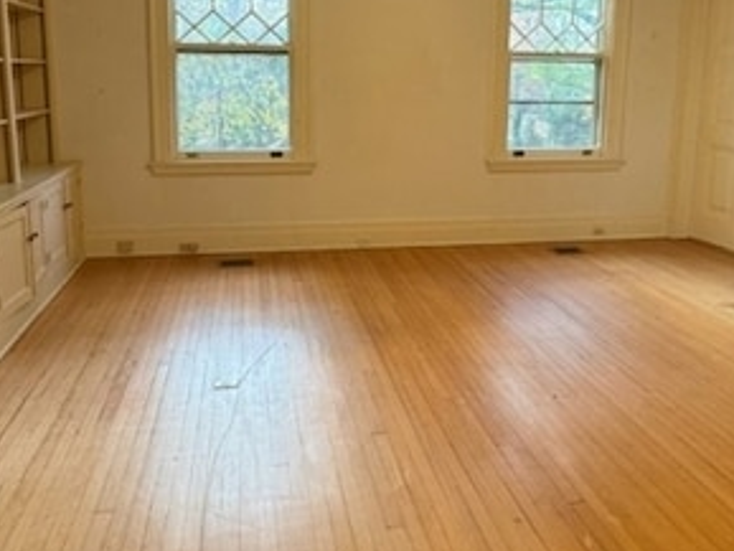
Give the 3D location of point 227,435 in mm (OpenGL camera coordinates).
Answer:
(-526, -577, -2672)

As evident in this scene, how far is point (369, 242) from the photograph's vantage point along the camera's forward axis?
5358 mm

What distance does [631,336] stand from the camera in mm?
3656

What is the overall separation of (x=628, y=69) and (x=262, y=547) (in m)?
4.74

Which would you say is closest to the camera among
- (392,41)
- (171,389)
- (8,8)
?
(171,389)

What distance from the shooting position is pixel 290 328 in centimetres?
371

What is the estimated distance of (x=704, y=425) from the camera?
9.16ft

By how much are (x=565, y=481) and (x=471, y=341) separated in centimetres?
120

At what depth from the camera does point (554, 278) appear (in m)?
4.68

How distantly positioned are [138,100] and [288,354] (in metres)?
2.44

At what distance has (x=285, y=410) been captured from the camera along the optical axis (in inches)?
113

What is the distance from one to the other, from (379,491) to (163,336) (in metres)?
1.70

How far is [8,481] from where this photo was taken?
7.84 ft

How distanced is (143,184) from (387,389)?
2789 mm

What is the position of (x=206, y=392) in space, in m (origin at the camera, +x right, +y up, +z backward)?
(-0.69, -0.47, -3.01)

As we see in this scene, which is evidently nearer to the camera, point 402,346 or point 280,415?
point 280,415

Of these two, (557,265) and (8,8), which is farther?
(557,265)

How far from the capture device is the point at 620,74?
17.4ft

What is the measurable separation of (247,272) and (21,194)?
1572 millimetres

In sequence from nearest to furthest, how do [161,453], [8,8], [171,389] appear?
1. [161,453]
2. [171,389]
3. [8,8]

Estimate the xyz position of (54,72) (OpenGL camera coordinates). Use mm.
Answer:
(-2169, 1435, -4551)

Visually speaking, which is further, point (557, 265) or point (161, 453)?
point (557, 265)

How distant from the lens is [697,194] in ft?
18.4
